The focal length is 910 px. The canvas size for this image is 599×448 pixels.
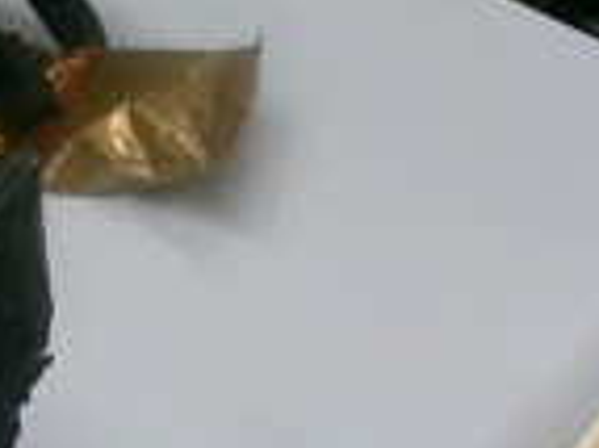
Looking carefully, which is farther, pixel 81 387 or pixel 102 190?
pixel 102 190

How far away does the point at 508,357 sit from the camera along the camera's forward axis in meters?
0.335

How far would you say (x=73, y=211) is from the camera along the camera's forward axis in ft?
1.198

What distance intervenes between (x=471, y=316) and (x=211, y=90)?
137 mm

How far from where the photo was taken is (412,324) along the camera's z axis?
0.341 meters

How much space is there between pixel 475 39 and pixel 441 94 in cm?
7.8

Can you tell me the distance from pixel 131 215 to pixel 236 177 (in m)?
0.053

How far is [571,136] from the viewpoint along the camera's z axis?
466 mm

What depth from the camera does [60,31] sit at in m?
0.434

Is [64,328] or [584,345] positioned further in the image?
[584,345]

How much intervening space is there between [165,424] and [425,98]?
0.250 meters

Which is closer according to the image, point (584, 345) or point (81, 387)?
point (81, 387)

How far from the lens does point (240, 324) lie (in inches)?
12.93

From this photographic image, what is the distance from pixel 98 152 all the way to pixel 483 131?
19.8cm

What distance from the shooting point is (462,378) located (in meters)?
0.323

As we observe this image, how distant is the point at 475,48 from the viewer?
1.744ft

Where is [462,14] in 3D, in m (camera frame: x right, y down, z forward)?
(0.103, -0.132, 0.564)

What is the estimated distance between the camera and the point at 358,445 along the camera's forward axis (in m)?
0.294

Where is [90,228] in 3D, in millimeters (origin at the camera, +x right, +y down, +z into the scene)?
(-81, 1, 359)

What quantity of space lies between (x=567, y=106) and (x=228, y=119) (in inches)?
8.43

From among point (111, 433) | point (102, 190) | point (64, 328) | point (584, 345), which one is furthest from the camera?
point (102, 190)

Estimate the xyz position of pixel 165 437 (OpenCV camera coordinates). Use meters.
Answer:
(-0.041, 0.065, 0.287)

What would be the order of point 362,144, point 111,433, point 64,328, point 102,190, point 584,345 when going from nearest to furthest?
point 111,433
point 64,328
point 584,345
point 102,190
point 362,144
